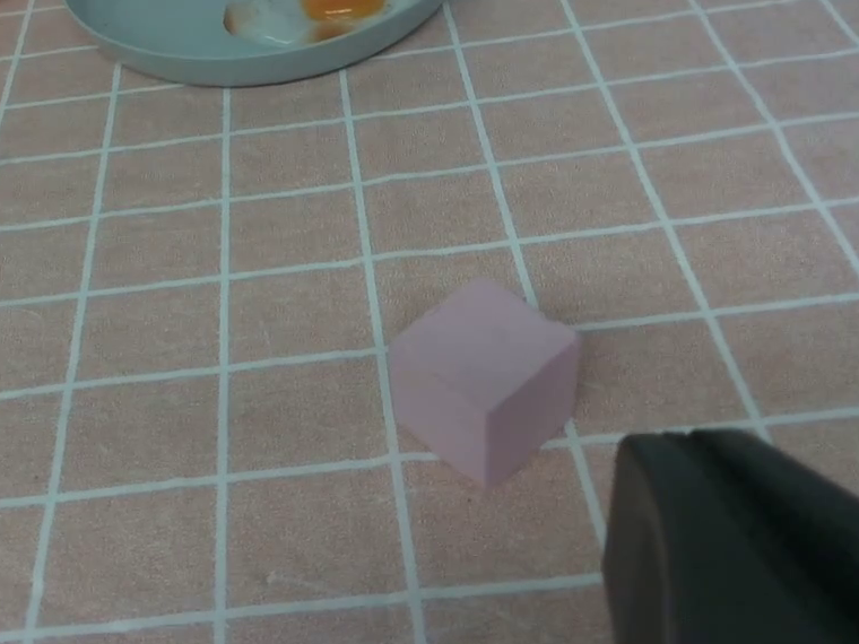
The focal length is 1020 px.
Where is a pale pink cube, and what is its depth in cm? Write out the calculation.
Location: (485, 358)
Edge pixels: (413, 323), (557, 432)
Apparent size = sqrt((557 - 413)^2 + (432 - 323)^2) = 181 px
Real size ≈ 4.9 cm
Depth = focal length * real size / apparent size = 1020 * 4.9 / 181 = 27.6 cm
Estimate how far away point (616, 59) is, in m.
0.396
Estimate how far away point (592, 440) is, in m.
0.275
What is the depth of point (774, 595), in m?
0.087
